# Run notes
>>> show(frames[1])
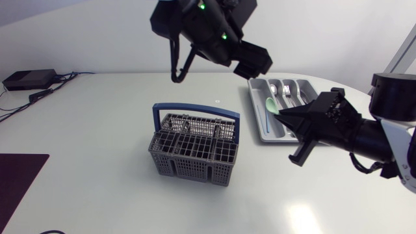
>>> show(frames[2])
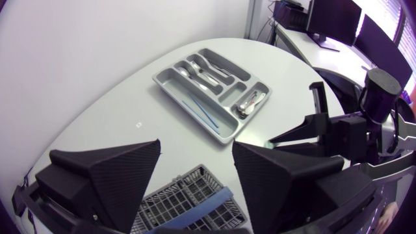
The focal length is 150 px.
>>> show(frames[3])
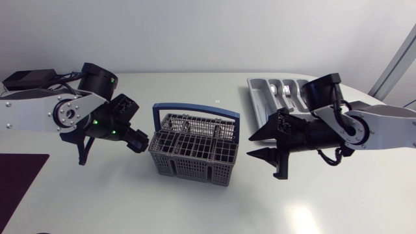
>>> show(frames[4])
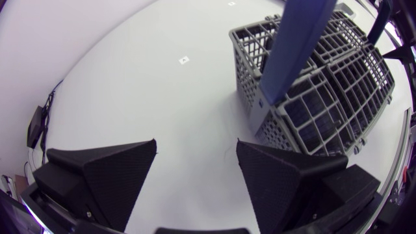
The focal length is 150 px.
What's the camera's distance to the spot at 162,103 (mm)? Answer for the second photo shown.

511 mm

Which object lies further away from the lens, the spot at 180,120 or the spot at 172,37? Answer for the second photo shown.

the spot at 172,37

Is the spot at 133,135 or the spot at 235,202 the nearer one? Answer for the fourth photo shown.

the spot at 235,202

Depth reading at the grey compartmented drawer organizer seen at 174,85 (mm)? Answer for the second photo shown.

563 mm

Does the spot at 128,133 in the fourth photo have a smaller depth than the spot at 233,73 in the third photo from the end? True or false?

true

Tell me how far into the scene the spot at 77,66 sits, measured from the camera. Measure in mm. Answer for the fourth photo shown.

417 mm

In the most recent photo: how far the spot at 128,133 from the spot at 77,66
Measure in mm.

448 mm

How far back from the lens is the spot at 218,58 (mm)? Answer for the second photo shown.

601 mm

